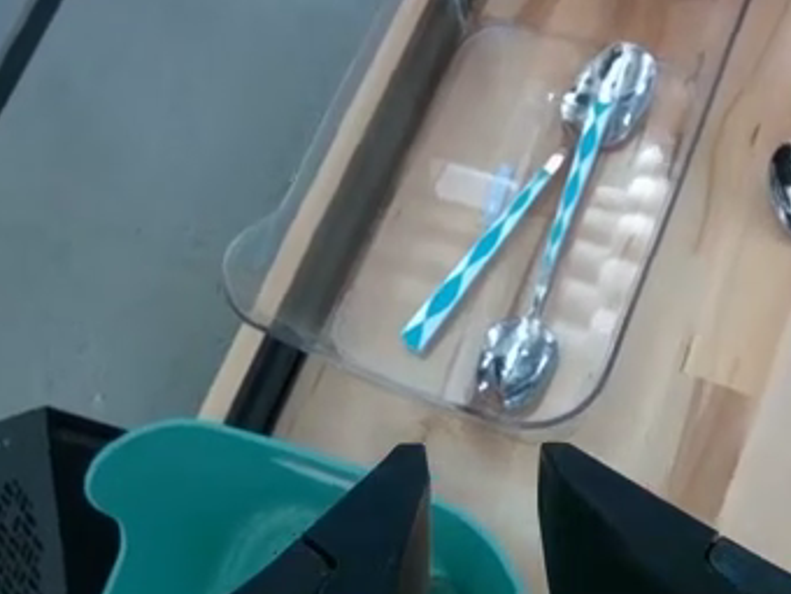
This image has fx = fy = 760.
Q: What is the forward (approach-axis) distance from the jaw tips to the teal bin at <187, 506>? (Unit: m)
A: 0.203
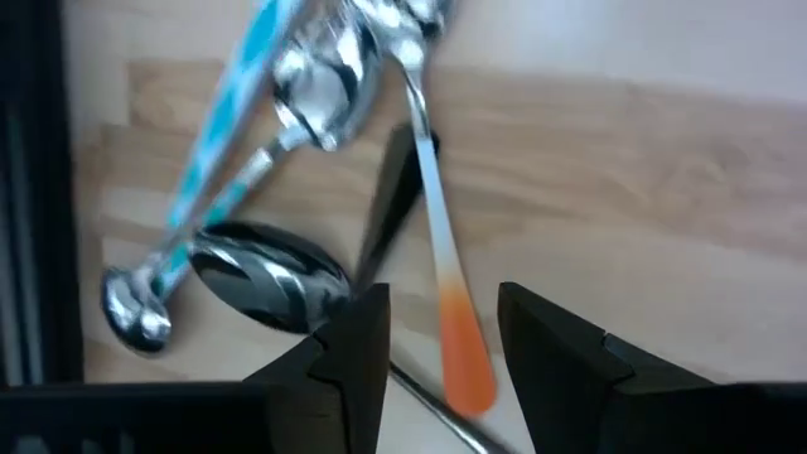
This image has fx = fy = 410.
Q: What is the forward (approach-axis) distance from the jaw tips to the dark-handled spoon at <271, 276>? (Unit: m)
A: 0.045
